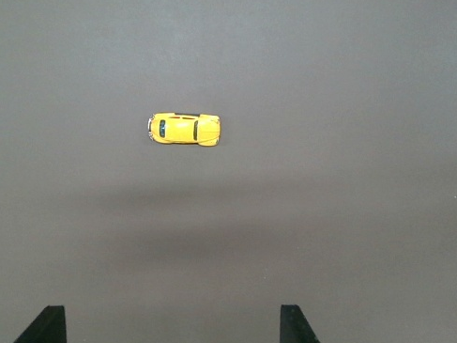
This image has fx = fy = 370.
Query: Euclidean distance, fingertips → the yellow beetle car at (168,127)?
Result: Distance is 15.7 in.
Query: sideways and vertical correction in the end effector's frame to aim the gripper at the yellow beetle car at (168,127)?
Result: It's 1.3 in to the left and 3.8 in up in the gripper's frame.
